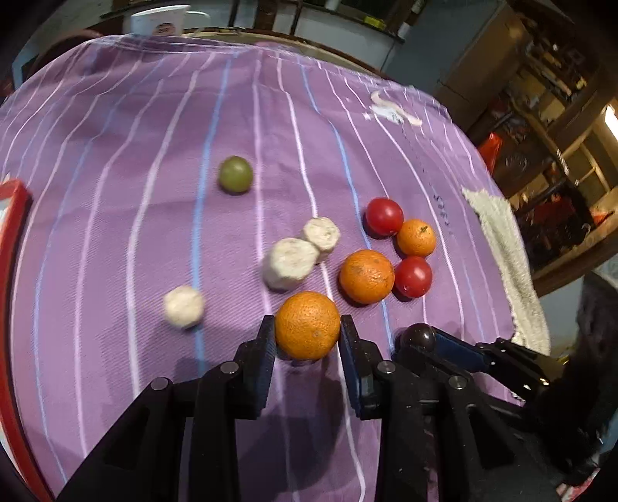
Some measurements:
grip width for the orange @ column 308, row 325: 32 mm.
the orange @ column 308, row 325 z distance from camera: 108 mm.
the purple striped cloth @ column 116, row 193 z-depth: 130 mm.
